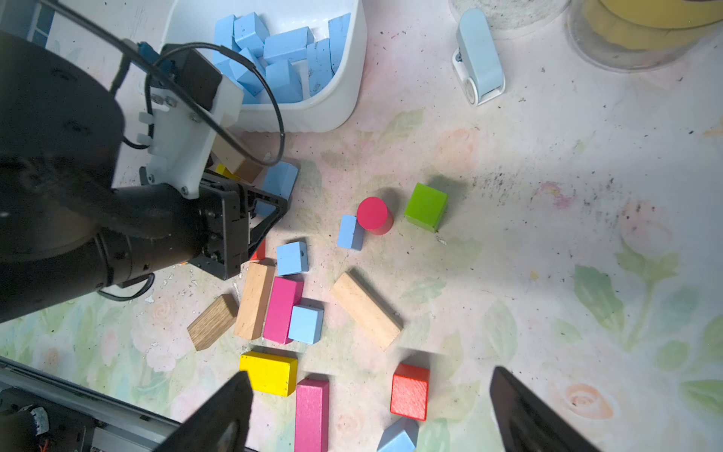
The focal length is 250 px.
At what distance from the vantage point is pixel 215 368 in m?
0.291

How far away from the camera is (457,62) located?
0.258 metres

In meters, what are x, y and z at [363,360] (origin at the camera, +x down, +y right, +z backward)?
(0.114, -0.002, -0.247)

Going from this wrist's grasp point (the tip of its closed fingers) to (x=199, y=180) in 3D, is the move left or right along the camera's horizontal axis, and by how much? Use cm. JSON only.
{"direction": "left", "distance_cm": 11.3}

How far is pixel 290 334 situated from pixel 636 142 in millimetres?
347

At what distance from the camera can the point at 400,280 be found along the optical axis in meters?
0.248

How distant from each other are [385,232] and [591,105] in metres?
0.211

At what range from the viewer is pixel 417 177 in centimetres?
25.9

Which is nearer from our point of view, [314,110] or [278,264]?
[314,110]

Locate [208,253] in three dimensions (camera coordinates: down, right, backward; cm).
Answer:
(1.4, -11.7, -19.0)

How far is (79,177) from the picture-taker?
0.102 metres

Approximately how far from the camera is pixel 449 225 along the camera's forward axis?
24.4 cm

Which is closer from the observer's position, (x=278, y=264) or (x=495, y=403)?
(x=495, y=403)

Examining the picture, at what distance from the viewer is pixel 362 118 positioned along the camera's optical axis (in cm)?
28.6

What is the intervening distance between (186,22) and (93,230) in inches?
12.50

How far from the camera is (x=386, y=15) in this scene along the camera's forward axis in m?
0.298

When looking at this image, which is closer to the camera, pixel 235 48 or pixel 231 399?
pixel 231 399

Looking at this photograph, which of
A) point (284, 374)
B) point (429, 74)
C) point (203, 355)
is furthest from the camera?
point (203, 355)

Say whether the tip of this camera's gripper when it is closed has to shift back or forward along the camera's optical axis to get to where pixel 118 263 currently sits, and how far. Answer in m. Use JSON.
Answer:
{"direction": "forward", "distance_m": 0.051}

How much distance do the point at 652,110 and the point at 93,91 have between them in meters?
0.365

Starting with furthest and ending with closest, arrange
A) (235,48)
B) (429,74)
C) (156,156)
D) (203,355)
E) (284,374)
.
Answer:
1. (235,48)
2. (203,355)
3. (429,74)
4. (284,374)
5. (156,156)

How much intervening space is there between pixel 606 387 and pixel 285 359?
27.4 cm

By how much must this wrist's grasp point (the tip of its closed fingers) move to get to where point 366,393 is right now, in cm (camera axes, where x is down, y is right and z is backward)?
(9.1, 0.0, -14.7)

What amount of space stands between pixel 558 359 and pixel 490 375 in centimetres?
5.4

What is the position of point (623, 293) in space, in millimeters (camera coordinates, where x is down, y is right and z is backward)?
(43, 204, -200)

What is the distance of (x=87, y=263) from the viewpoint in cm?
13.4

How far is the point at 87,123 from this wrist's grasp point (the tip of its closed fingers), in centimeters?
13.9
